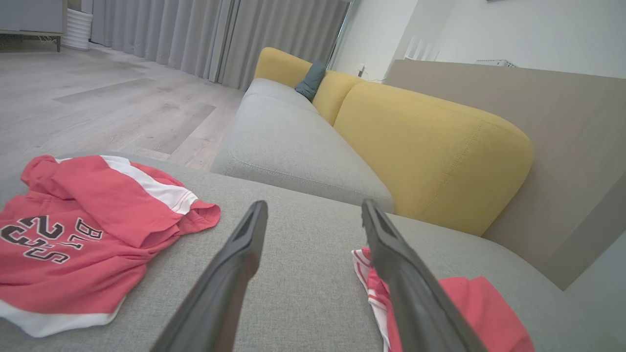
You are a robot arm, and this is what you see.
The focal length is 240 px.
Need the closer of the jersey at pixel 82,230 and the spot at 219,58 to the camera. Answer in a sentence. In the depth comparison of the jersey at pixel 82,230 and the spot at 219,58, the closer one is the jersey at pixel 82,230.
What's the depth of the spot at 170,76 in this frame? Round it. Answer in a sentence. In this image, the depth of the spot at 170,76 is roughly 266 cm.
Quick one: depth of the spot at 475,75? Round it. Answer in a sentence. In this image, the depth of the spot at 475,75 is roughly 103 cm.
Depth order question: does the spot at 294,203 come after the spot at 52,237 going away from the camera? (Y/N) Y
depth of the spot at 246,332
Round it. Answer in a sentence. In camera coordinates, the spot at 246,332 has a depth of 21 cm.
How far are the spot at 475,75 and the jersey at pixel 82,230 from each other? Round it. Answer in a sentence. The segment joining the spot at 475,75 and the jersey at pixel 82,230 has a length of 135 cm.
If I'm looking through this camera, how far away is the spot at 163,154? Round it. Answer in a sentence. Along the camera's viewing axis, the spot at 163,154 is 114 cm out.
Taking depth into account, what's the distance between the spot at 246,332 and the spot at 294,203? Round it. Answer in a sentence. Measured point to point, the spot at 246,332 and the spot at 294,203 are 25 cm apart.
